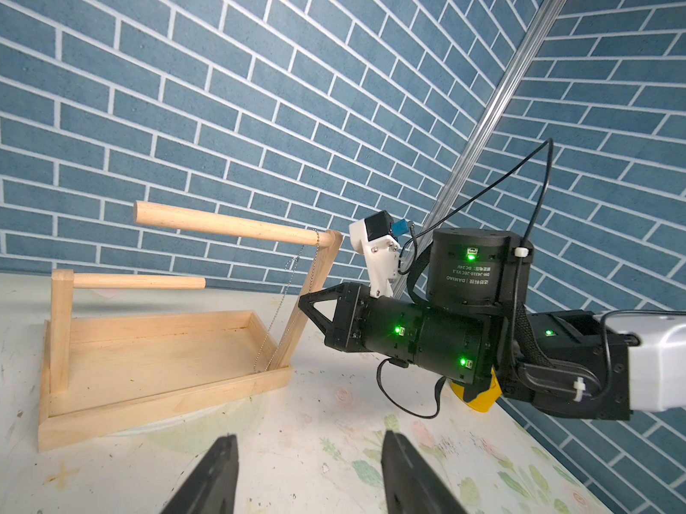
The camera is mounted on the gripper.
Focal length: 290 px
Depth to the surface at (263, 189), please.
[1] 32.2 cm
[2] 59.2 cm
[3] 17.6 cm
2
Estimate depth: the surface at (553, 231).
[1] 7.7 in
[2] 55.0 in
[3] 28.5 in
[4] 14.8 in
3
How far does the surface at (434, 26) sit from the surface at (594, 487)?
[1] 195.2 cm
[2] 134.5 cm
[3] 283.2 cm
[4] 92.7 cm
4
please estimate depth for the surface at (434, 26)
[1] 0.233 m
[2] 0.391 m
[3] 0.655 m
3
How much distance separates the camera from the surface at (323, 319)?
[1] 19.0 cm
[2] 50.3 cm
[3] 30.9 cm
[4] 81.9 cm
3
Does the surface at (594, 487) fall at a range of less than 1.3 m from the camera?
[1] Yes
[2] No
1
